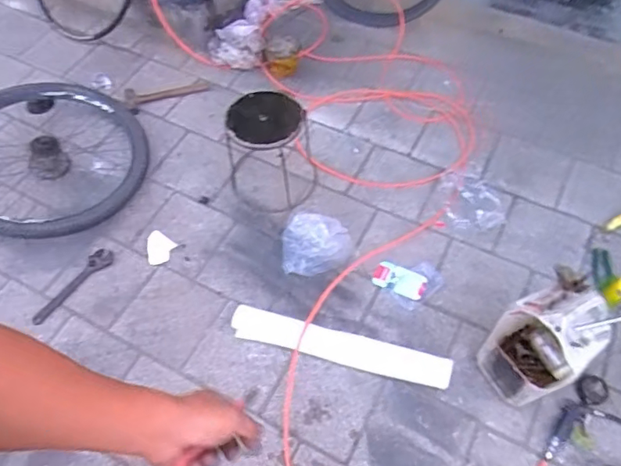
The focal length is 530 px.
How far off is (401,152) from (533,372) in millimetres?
831

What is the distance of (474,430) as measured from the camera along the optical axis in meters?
1.323

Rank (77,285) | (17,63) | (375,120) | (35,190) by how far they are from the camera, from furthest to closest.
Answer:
1. (17,63)
2. (375,120)
3. (35,190)
4. (77,285)

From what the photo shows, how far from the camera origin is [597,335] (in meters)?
1.151

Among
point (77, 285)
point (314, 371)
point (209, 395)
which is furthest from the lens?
point (77, 285)

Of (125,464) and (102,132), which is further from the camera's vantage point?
(102,132)

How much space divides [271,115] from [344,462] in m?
0.957

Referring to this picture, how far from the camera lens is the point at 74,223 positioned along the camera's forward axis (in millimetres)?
1631

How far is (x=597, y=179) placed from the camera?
5.598 feet

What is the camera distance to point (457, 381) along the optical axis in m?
1.384

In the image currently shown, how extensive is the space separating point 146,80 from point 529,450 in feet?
5.905

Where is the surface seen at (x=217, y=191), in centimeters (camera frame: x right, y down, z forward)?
(-30.9, -13.9, 174.7)

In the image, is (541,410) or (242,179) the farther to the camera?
(242,179)

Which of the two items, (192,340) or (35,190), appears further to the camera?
(35,190)

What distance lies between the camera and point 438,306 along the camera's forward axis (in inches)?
58.74

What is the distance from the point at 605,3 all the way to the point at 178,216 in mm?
1735

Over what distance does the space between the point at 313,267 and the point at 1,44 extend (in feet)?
5.540

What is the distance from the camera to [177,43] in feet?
6.879

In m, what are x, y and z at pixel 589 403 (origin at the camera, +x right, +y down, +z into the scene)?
(0.702, 0.428, 1.328)

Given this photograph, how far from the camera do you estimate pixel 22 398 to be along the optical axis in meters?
0.416

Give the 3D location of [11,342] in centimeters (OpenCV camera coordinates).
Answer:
(-23.6, 8.6, 41.5)

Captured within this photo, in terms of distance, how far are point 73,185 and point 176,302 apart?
1.889 feet

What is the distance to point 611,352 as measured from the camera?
1395 millimetres
